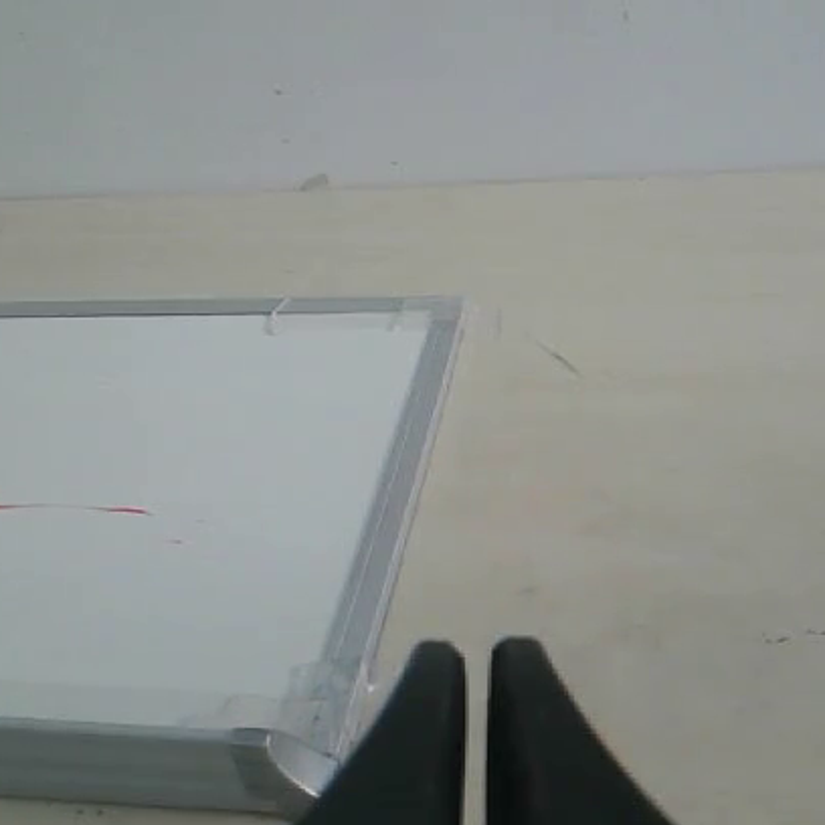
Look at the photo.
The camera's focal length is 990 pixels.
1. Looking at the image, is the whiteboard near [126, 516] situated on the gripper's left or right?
My answer: left.
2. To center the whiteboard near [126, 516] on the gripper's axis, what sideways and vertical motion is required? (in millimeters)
The gripper should go 149 millimetres to the left and 106 millimetres down.
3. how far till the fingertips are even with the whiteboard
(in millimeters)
289 millimetres from the fingertips.
